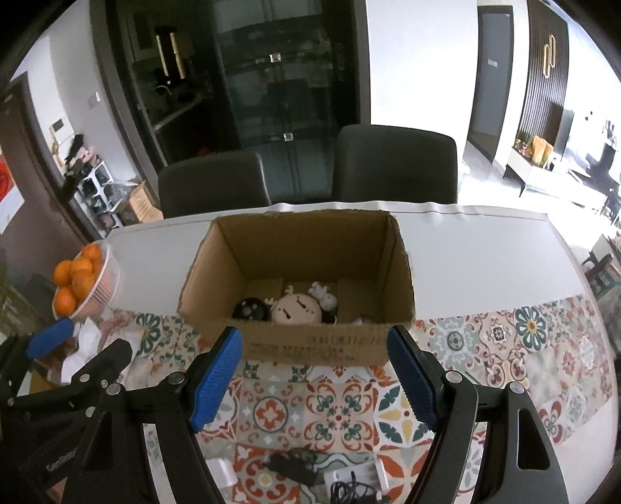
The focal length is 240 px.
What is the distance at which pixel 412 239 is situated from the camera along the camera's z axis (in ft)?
1.46

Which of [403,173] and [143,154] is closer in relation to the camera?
[403,173]

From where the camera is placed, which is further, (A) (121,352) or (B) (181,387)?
(A) (121,352)

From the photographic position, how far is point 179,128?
1.66 m

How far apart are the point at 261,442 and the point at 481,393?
0.975 ft

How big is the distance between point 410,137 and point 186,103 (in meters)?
2.56

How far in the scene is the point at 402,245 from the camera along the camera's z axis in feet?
0.78

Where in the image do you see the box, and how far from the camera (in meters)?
(311, 345), 0.236 meters

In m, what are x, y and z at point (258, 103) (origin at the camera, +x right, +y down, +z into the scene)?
(-0.318, -0.933, 1.108)

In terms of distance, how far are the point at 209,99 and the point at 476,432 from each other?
1.71 meters

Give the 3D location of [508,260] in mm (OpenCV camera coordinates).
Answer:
(415, -13, 387)

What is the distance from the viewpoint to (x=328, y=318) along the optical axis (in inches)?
13.60

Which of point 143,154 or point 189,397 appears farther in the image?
point 143,154

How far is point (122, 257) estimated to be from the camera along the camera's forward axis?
20.32 inches

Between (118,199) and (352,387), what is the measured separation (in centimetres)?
186.3

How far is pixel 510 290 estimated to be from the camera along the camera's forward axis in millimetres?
345

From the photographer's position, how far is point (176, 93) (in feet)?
6.41

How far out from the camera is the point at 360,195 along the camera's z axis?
0.68 metres
